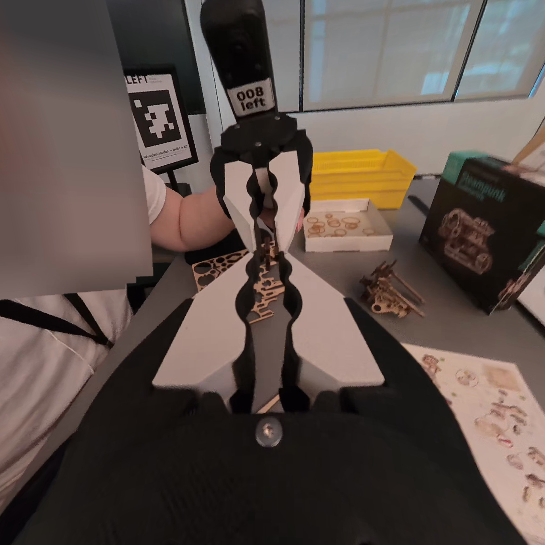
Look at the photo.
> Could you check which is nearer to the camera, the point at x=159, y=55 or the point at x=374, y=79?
the point at x=159, y=55
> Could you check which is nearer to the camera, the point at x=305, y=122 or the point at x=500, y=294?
the point at x=500, y=294
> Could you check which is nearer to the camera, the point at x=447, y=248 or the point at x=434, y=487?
the point at x=434, y=487
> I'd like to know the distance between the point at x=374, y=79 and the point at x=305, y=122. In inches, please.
30.1 inches
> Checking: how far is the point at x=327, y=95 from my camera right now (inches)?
96.4 inches
